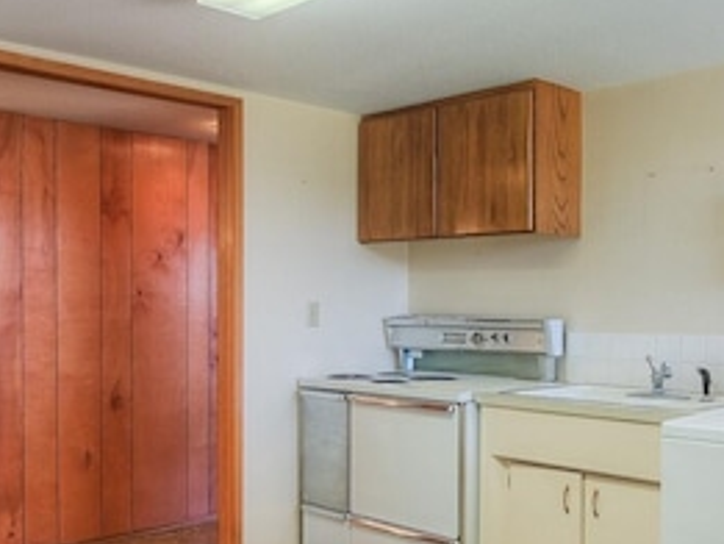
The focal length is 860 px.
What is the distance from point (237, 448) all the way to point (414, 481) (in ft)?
2.77

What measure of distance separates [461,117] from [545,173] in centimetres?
47

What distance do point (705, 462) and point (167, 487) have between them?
342cm

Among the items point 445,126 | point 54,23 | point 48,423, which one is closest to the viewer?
point 54,23

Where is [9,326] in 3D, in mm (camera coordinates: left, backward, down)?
(1687, -4425, 281)

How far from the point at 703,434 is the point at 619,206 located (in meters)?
1.48

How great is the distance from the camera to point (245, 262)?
12.5ft

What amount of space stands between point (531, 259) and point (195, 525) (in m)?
2.50

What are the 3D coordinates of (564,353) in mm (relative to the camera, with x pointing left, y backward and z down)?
(-876, -3612, 354)

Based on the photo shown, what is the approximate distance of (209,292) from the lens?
5.06 meters

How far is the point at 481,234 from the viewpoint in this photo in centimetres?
364

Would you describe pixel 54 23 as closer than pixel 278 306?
Yes

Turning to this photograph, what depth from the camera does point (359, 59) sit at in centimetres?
329

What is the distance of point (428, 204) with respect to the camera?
12.6 feet

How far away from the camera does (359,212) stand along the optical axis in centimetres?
423

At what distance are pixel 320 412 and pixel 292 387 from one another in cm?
21

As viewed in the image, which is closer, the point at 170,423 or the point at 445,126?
the point at 445,126

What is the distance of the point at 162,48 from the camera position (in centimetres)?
327

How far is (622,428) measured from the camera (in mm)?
2706

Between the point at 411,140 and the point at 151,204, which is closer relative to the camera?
the point at 411,140

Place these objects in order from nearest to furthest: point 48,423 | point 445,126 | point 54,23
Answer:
point 54,23 < point 445,126 < point 48,423

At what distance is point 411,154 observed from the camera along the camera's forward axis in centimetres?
394

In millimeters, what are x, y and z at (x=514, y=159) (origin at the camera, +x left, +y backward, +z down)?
(-623, -3471, -446)
